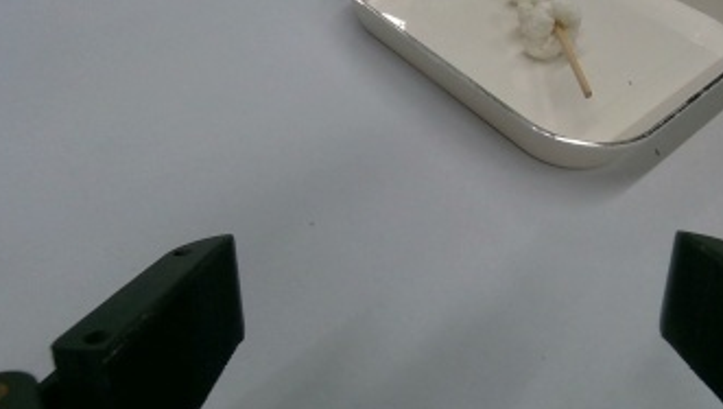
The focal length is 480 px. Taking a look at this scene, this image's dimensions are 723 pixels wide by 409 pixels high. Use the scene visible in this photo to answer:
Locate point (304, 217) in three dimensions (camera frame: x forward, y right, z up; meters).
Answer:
(0.155, -0.018, -0.004)

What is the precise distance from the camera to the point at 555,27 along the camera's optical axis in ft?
0.66

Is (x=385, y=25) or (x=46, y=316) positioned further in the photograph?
(x=385, y=25)

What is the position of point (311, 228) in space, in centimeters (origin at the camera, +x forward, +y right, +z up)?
(15.3, -1.6, -0.8)

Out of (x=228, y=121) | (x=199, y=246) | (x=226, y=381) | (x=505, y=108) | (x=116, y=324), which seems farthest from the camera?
(x=228, y=121)

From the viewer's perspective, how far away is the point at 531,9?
8.06 inches

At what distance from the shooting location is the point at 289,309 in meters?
0.14

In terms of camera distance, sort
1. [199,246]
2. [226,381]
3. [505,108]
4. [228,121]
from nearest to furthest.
[199,246], [226,381], [505,108], [228,121]

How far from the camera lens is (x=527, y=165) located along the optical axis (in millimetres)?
165

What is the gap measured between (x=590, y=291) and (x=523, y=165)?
52 millimetres

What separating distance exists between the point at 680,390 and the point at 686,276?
5.6 centimetres

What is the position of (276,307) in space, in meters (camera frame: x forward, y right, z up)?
(0.136, -0.024, -0.029)

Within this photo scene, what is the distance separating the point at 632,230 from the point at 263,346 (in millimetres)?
120

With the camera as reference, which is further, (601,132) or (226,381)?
(601,132)

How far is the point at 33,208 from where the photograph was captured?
16.1 cm

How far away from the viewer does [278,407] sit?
0.12 m

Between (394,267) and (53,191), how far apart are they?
0.12 metres

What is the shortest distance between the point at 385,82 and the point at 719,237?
0.13m

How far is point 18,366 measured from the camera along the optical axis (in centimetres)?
12.9

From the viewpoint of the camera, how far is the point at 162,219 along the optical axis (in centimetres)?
15.7

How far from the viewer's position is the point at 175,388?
7.1 centimetres

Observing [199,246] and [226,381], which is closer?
[199,246]

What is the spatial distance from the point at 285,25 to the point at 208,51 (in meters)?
0.04
